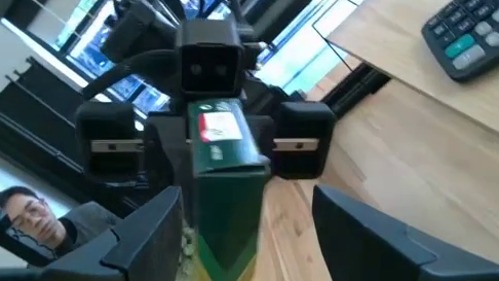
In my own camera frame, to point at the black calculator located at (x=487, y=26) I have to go up.
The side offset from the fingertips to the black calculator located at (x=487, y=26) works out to 0.216 m right.
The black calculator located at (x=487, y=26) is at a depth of 0.282 m.
